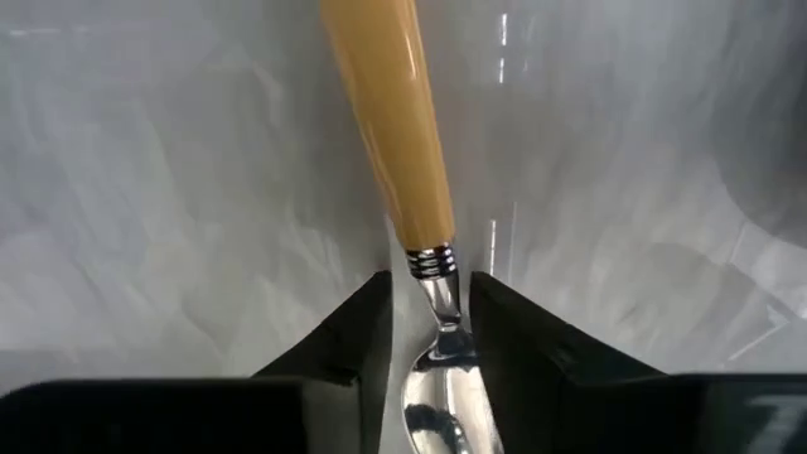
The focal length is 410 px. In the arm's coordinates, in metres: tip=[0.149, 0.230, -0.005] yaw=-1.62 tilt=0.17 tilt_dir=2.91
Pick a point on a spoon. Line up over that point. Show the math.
Spoon: at (423, 240)
Going straight down, the gripper lands at: (441, 296)
Offset right in the picture ≈ -0.006 m
Offset up in the picture ≈ 0.020 m
Picture right, in the arm's axes = (cos(yaw), sin(yaw)) = (cos(-1.62), sin(-1.62)) = (-0.049, -0.999)
Picture up, in the arm's axes = (-sin(yaw), cos(yaw)) = (0.999, -0.049)
Move = offset right × picture right + offset up × picture up = -0.006 × (-0.049, -0.999) + 0.020 × (0.999, -0.049) = (0.020, 0.005) m
Goal = tip + move = (0.149, 0.230) + (0.020, 0.005) = (0.169, 0.235) m
Distance to move = √(0.020² + 0.005²) = 0.021 m
Lined up before the move (within 0.02 m)? 0.021 ≥ 0.02, so no
